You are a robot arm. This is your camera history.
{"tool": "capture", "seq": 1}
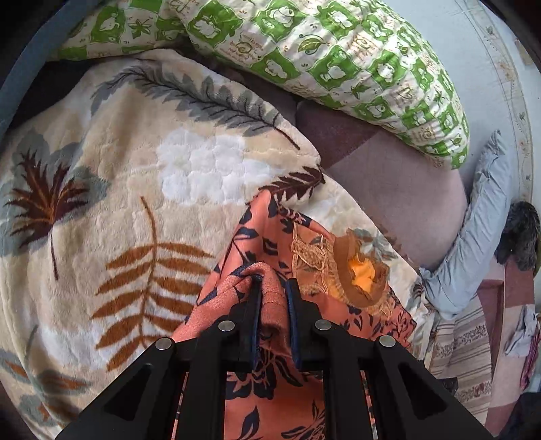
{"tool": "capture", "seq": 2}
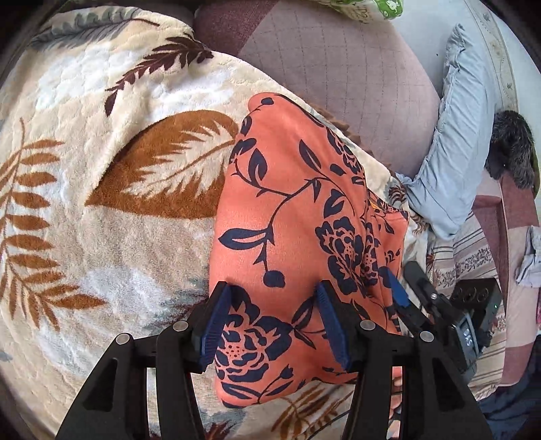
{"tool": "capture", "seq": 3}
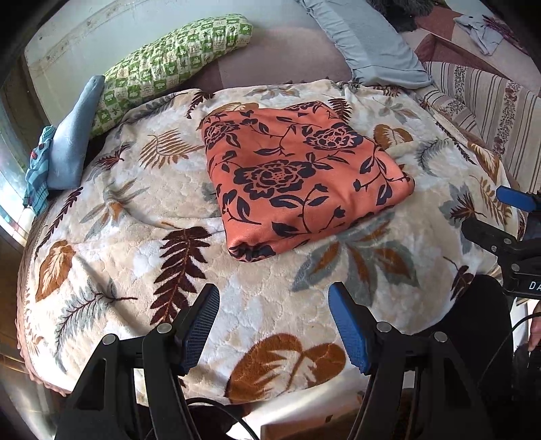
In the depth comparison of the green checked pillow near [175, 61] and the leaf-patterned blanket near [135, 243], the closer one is the leaf-patterned blanket.
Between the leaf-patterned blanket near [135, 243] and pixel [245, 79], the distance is 22.5 inches.
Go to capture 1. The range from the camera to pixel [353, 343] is 2.6 inches.
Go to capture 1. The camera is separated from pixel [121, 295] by 5.4 inches.
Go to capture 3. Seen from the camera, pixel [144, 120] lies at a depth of 17.1 inches.
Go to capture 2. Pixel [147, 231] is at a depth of 5.8 inches.
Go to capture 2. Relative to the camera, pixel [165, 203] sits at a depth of 6.2 inches.
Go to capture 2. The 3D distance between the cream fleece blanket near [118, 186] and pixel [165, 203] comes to 1.8 inches.
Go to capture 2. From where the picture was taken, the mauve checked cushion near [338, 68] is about 9.9 inches away.
